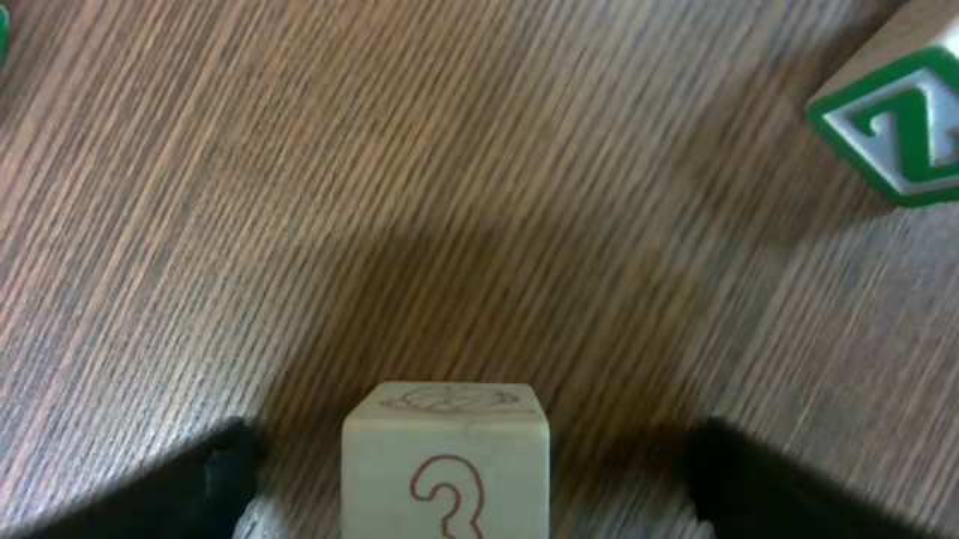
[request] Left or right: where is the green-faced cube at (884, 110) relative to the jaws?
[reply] Right
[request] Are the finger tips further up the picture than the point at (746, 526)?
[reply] Yes
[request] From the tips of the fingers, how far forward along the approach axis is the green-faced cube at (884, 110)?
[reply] Approximately 2.1cm
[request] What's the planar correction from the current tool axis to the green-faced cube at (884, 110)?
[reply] 7.4cm right and 6.0cm up
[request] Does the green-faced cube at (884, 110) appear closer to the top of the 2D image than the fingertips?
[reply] Yes
